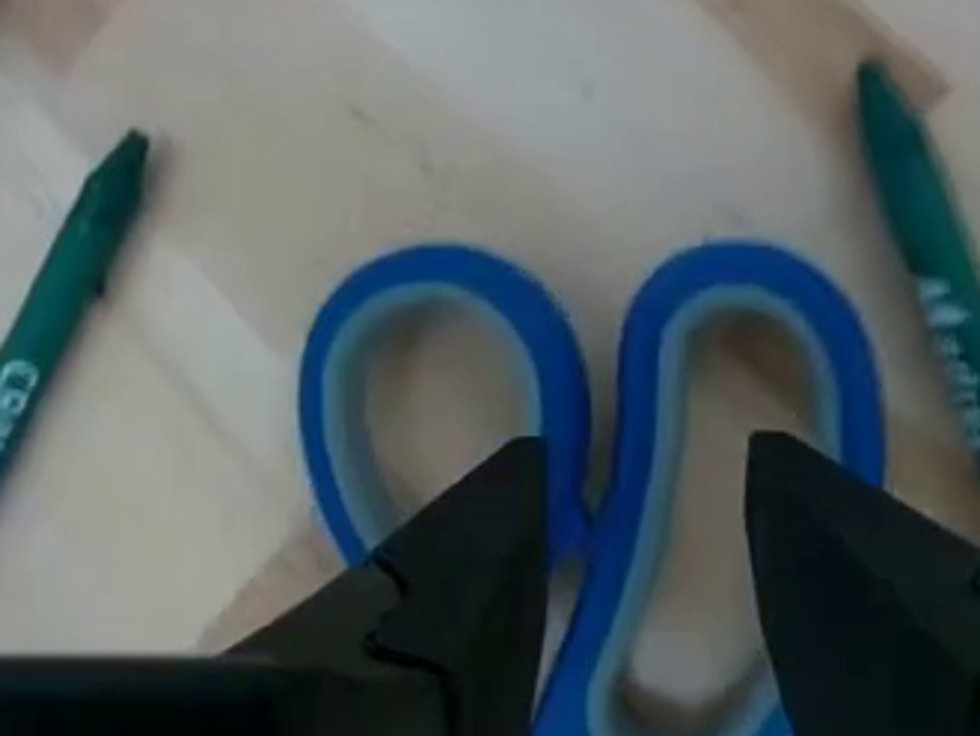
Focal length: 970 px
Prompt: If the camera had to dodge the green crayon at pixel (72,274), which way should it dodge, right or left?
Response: right

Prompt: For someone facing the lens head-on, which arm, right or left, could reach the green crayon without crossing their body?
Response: right

